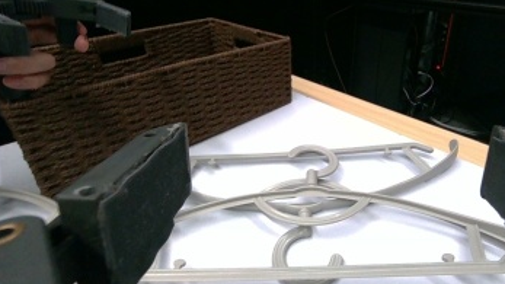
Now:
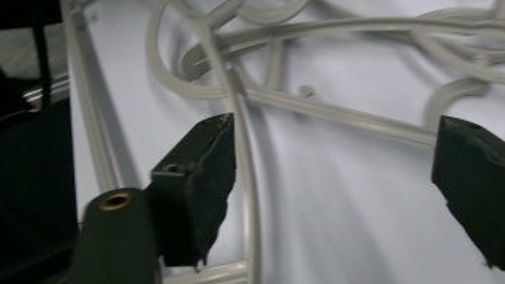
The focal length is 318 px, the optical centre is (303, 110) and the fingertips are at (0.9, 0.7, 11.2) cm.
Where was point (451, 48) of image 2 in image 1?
[283, 208]
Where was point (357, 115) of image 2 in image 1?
[221, 271]
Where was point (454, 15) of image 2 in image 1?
[284, 186]
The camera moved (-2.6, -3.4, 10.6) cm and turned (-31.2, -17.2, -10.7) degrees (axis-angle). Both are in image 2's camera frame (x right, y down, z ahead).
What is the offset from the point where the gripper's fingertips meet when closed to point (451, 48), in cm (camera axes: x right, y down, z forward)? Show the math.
In image 1: (283, 208)
Lens distortion: small
Without the rotation = (283, 208) rotated by (31.2, 17.2, 10.7) degrees = (380, 34)
Disparity in x = 380 − 451 = -71 px
Pixels from centre = 380 − 303 = 77 px
Depth = (focal length × move right − pixels from centre × move ahead) / disparity = (318 × (-2.6) − 77 × 10.6) / (-71) = (-826.8 − 816.2) / (-71) = -1643 / (-71) = 23.1 cm
Right of the camera = (x − centre x) × depth / focal length = (451 − 303) × 23.1 / 318 = 10.8 cm
Down from the camera = (y − centre y) × depth / focal length = (48 − 110) × 23.1 / 318 = -4.5 cm
From the fingertips = (right, down, depth) − fingertips = (10.8, -4.5, 23.1) − (0.9, 0.7, 11.2) = (9.9, -5.2, 11.9) cm
Between the fingers? no
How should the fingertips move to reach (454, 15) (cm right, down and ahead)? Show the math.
In image 1: (284, 186)
Lens distortion: small
Without the rotation = (284, 186) rotated by (31.2, 17.2, 10.7) degrees = (386, 12)
Disparity in x = 386 − 454 = -68 px
Pixels from centre = 386 − 303 = 83 px
Depth = (focal length × move right − pixels from centre × move ahead) / disparity = (318 × (-2.6) − 83 × 10.6) / (-68) = (-826.8 − 879.8) / (-68) = -1706.6 / (-68) = 25.1 cm
Right of the camera = (x − centre x) × depth / focal length = (454 − 303) × 25.1 / 318 = 11.9 cm
Down from the camera = (y − centre y) × depth / focal length = (15 − 110) × 25.1 / 318 = -7.5 cm
From the fingertips = (right, down, depth) − fingertips = (11.9, -7.5, 25.1) − (0.9, 0.7, 11.2) = (11.0, -8.2, 13.9) cm
Between the fingers? no
